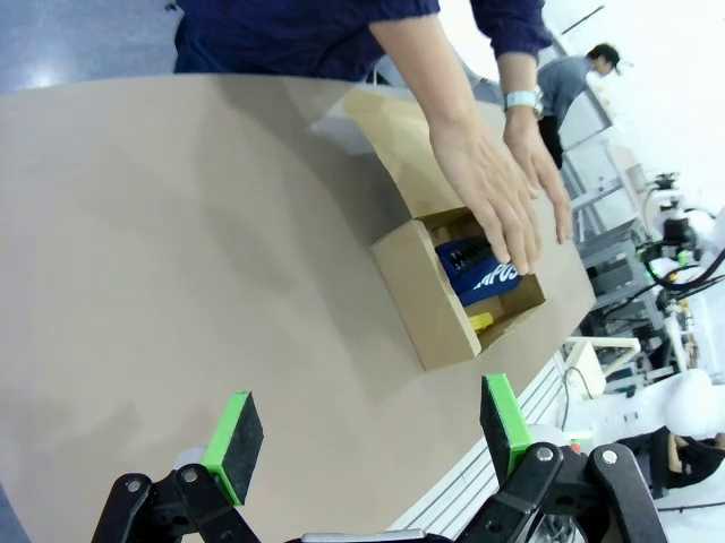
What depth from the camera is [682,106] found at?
267.8cm

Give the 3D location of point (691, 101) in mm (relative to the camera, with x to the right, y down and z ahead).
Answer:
(2929, -1592, 2593)

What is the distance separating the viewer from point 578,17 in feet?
9.98

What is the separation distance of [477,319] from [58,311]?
0.56 m

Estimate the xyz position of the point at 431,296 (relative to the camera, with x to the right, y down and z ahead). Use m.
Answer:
(0.079, 0.023, 0.491)

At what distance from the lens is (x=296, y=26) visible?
1.606 feet

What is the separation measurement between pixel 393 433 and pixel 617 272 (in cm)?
270.5

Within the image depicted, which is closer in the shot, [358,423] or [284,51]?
[358,423]

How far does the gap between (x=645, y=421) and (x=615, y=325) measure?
1954 millimetres

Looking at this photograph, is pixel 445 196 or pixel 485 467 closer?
pixel 445 196

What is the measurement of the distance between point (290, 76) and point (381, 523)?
653 millimetres

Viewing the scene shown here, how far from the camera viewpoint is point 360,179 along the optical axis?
576mm

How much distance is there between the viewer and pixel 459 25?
1182 millimetres

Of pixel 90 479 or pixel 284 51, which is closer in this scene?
pixel 90 479

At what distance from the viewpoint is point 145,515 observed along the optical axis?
0.304 ft

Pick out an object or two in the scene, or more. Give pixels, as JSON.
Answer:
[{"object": "slim yellow-and-black utility knife", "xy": [482, 322]}]

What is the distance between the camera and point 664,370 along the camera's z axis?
2035 millimetres

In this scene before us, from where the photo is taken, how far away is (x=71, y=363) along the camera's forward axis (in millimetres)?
281
